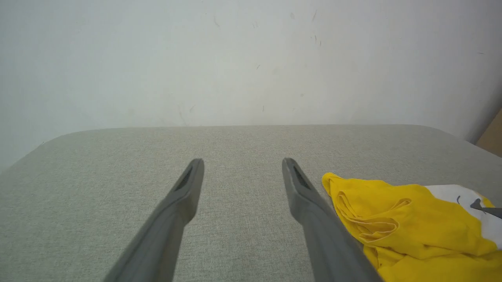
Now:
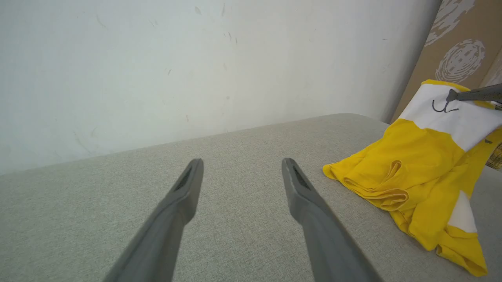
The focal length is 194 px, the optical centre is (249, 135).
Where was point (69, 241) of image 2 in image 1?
hidden
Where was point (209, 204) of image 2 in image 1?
hidden
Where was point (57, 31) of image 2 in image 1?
[184, 27]
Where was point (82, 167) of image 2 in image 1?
[190, 130]
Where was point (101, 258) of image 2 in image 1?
[217, 186]
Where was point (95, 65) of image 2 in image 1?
[205, 55]
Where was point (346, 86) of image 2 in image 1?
[426, 98]
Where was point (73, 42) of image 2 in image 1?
[193, 35]
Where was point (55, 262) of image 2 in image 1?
hidden
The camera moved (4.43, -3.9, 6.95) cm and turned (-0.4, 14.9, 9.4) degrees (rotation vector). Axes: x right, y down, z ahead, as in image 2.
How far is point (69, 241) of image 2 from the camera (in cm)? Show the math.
In image 1: hidden, so can't triangulate
Depth by eye ≈ 19.7 cm
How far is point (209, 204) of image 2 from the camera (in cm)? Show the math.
In image 1: hidden, so can't triangulate
Depth by eye ≈ 24.6 cm
